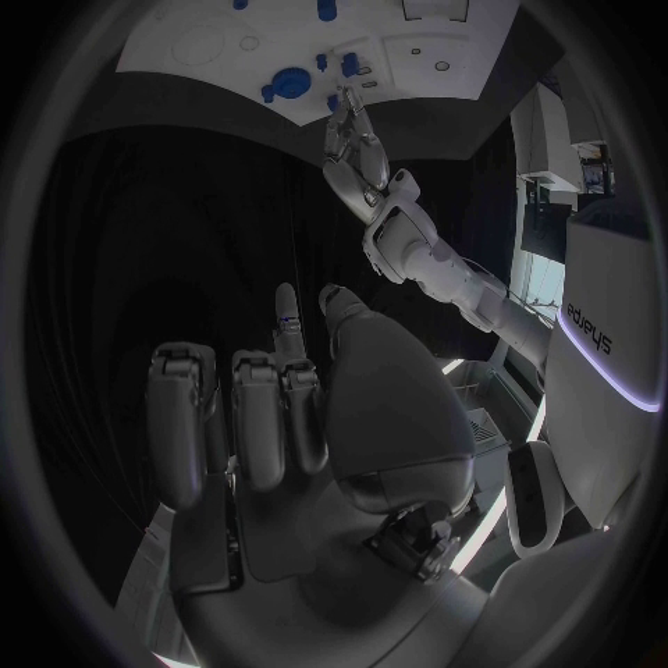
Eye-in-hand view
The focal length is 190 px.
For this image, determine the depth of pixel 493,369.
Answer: 242.3 cm
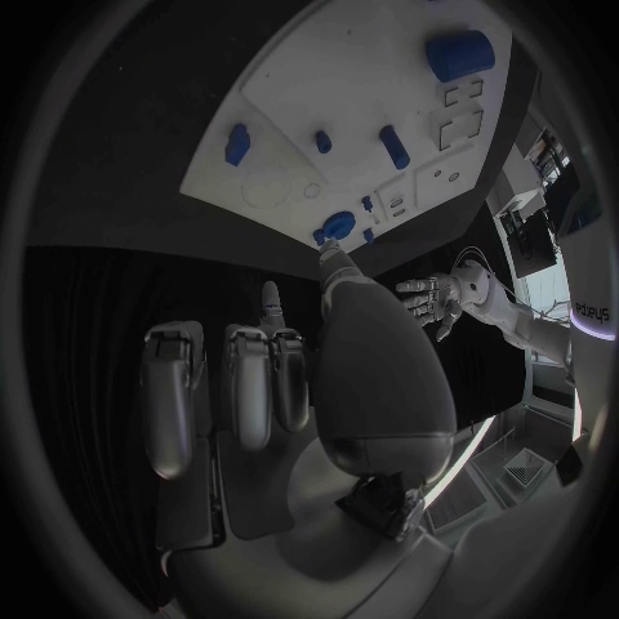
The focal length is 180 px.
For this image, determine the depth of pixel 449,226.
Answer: 42.7 cm
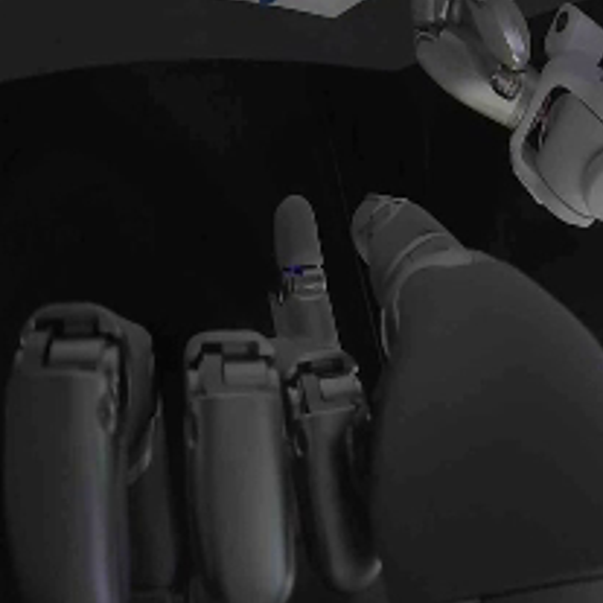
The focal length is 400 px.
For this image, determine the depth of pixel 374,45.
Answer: 58.5 cm
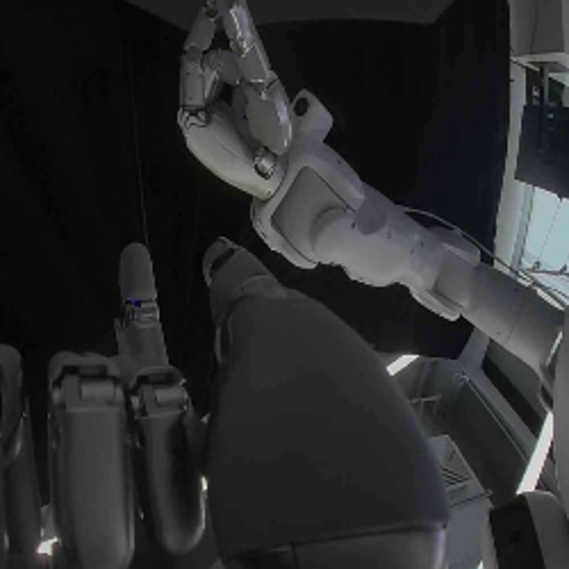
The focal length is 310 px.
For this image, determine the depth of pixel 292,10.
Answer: 61.9 cm
